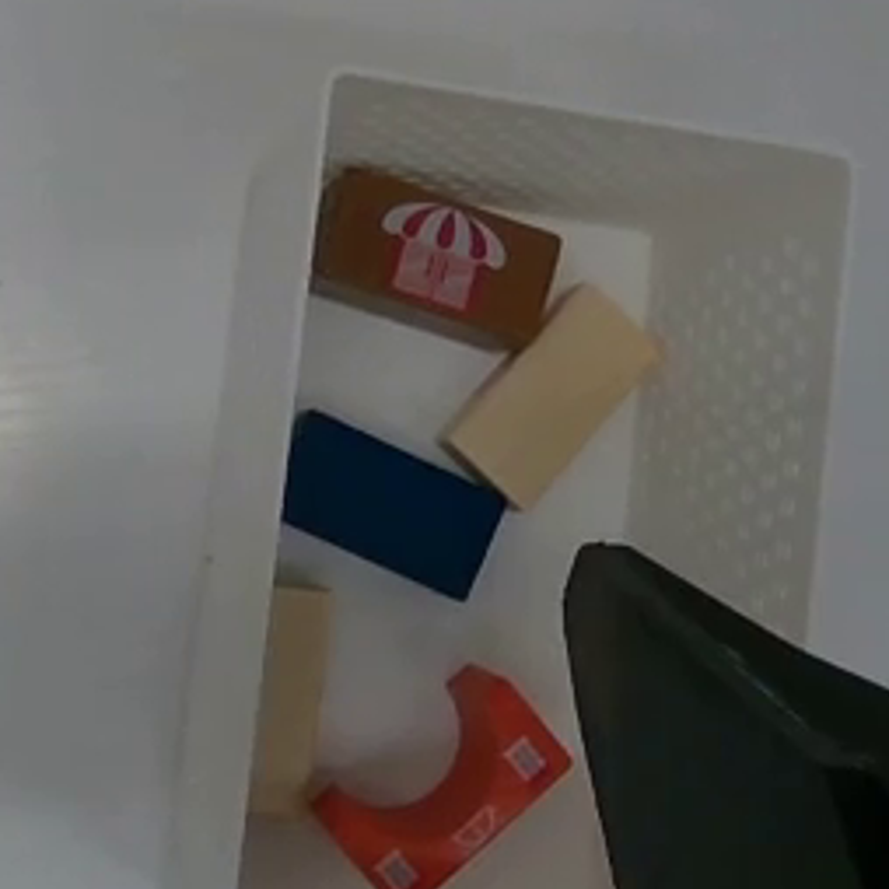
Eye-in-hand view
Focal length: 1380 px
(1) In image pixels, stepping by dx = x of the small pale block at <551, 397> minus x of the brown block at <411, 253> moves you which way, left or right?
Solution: Right
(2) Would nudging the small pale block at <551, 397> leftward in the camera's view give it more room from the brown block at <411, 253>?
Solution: No
